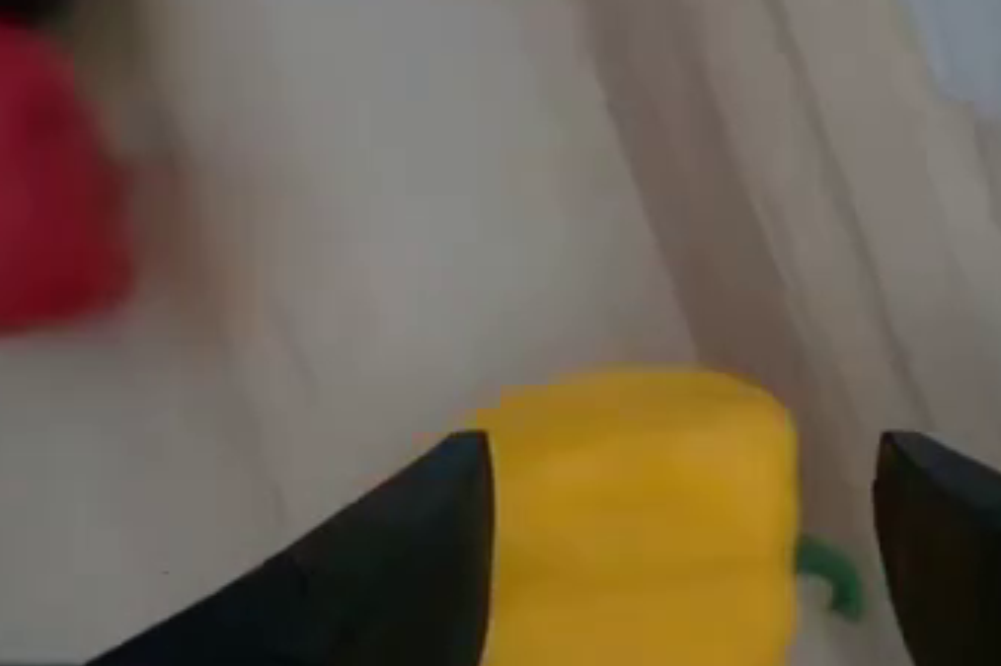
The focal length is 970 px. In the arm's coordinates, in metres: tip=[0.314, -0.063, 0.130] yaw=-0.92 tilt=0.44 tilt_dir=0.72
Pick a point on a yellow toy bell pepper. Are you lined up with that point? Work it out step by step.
Yellow toy bell pepper: pixel (644, 460)
Going straight down, the gripper lands at: (676, 437)
Error right in the image: about -0.007 m
Error up in the image: about -0.004 m
Image right, in the arm's axes = (cos(yaw), sin(yaw)) = (cos(-0.92), sin(-0.92)) = (0.606, -0.796)
Image up, in the arm's axes = (-sin(yaw), cos(yaw)) = (0.796, 0.606)
Move = error right * image right + error up * image up = -0.007 * (0.606, -0.796) + (-0.004) * (0.796, 0.606) = (-0.007, 0.003) m
Target = tip + move = (0.314, -0.063) + (-0.007, 0.003) = (0.307, -0.060) m
Length of the move = sqrt((-0.007)^2 + 0.003^2) = 0.008 m
Lined up (within 0.02 m)? 0.008 < 0.02, so yes
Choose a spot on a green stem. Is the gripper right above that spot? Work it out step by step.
Green stem: pixel (821, 563)
Going straight down, the gripper lands at: (676, 437)
Error right in the image: about 0.039 m
Error up in the image: about -0.036 m
Image right, in the arm's axes = (cos(yaw), sin(yaw)) = (cos(-0.92), sin(-0.92)) = (0.606, -0.796)
Image up, in the arm's axes = (-sin(yaw), cos(yaw)) = (0.796, 0.606)
Move = error right * image right + error up * image up = 0.039 * (0.606, -0.796) + (-0.036) * (0.796, 0.606) = (-0.005, -0.053) m
Target = tip + move = (0.314, -0.063) + (-0.005, -0.053) = (0.309, -0.116) m
Length of the move = sqrt((-0.005)^2 + (-0.053)^2) = 0.053 m
Lined up (within 0.02 m)? 0.053 >= 0.02, so no
